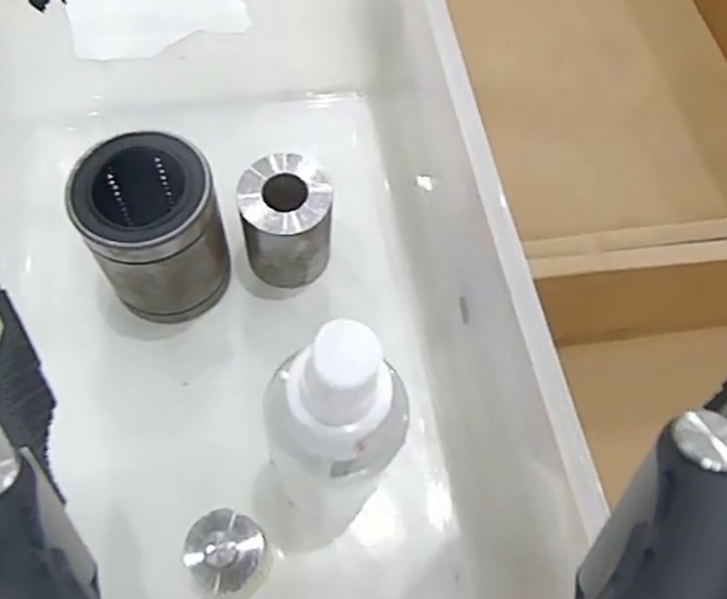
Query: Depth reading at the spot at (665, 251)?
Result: Around 23.6 cm.
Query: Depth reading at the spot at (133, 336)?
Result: Around 28.6 cm.
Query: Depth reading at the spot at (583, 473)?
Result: Around 17.5 cm.
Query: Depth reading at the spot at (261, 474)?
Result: Around 26.6 cm.
